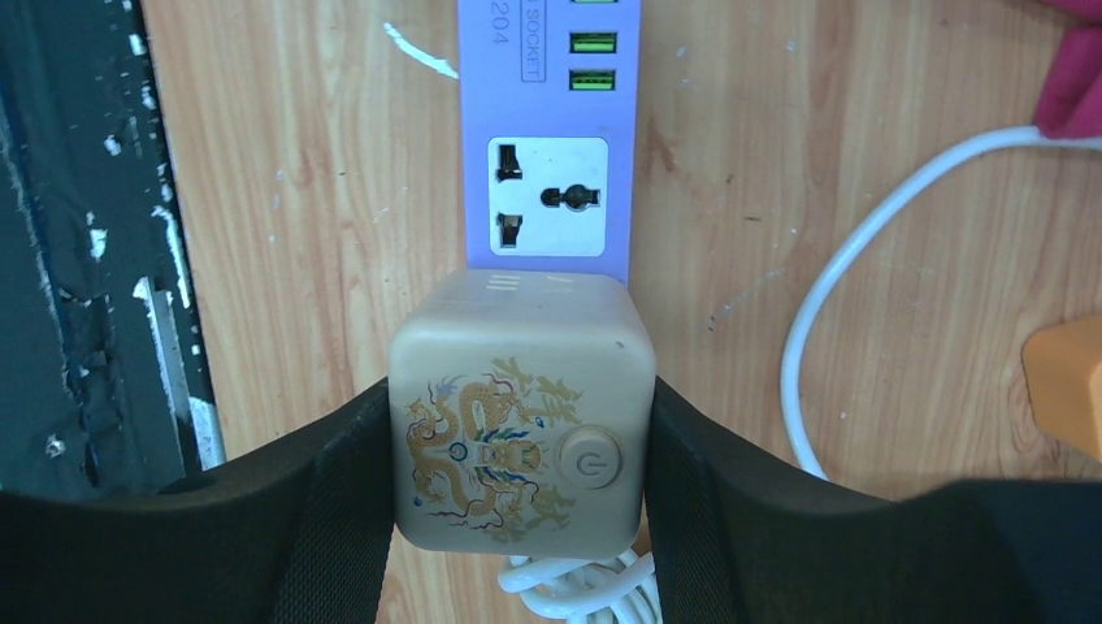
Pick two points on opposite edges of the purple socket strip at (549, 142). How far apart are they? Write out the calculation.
Actual size ~ 4.8 cm
Endpoints: (463, 142), (633, 142)
Size in pixels = 633 - 463 = 170 px
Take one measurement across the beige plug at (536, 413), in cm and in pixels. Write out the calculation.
Actual size ~ 5.4 cm
Endpoints: (391, 404), (647, 420)
Size in pixels = sqrt((647 - 391)**2 + (420 - 404)**2) = 256 px
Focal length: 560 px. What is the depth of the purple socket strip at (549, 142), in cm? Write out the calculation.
Distance = focal length * actual size / size in pixels = 560 * 4.8 / 170 = 15.8 cm
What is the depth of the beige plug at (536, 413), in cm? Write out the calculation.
Distance = focal length * actual size / size in pixels = 560 * 5.4 / 256 = 11.8 cm
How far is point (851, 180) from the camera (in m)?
0.216
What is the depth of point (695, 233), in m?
0.226
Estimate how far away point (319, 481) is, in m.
0.088
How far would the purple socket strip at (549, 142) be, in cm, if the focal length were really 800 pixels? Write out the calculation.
Distance = focal length * actual size / size in pixels = 800 * 4.8 / 170 = 22.6 cm
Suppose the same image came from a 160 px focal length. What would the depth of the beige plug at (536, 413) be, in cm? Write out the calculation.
Distance = focal length * actual size / size in pixels = 160 * 5.4 / 256 = 3.4 cm
